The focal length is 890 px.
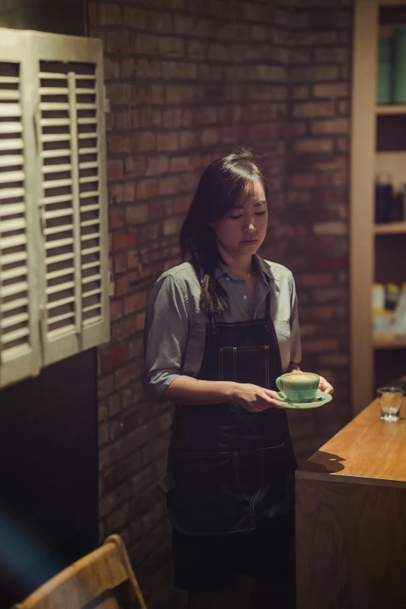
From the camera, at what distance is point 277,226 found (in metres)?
4.16

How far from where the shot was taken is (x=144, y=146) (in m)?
3.13

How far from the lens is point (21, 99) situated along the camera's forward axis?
2.15 meters

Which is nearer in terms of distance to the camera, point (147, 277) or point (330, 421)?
point (147, 277)

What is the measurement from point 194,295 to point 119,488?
92 centimetres

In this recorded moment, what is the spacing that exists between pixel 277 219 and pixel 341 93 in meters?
0.65

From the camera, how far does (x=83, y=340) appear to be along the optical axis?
8.38 ft

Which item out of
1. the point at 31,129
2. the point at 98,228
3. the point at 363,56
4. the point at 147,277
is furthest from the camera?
the point at 363,56

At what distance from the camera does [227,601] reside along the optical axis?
2.60 metres

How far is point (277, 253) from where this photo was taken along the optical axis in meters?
4.17

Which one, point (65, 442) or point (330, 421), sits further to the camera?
point (330, 421)

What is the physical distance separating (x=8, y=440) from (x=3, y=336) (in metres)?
0.35

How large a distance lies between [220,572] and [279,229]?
6.57ft

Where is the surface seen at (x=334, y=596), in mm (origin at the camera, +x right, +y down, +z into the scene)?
(371, 828, 2523)

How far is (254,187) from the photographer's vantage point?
2482 mm

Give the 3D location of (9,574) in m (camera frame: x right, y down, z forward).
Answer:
(-0.51, 0.71, 2.36)

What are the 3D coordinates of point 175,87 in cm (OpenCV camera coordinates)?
(-10, -81, 334)

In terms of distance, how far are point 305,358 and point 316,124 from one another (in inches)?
43.6

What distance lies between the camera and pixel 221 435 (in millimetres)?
2533

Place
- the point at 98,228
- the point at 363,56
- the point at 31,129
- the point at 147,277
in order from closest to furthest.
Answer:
the point at 31,129 → the point at 98,228 → the point at 147,277 → the point at 363,56

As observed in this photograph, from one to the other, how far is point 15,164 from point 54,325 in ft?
1.56

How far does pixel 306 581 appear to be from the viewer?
99.8 inches

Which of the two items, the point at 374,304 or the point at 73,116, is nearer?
the point at 73,116
